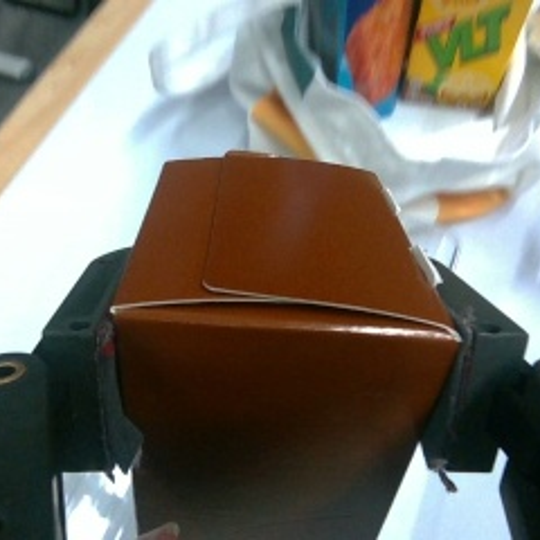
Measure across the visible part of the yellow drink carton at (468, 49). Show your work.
True span ~ 6.2 cm
Edges: (412, 42), (508, 55)
Span in the image = sqrt((508 - 412)**2 + (55 - 42)**2) = 97 px
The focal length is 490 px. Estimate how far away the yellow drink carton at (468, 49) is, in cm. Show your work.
Depth = focal length * true span / span in the image = 490 * 6.2 / 97 = 31.3 cm
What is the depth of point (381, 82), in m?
0.343
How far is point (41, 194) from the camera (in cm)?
40.1
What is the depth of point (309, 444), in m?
0.085
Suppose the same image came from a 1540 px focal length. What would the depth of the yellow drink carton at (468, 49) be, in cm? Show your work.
Depth = focal length * true span / span in the image = 1540 * 6.2 / 97 = 98.4 cm
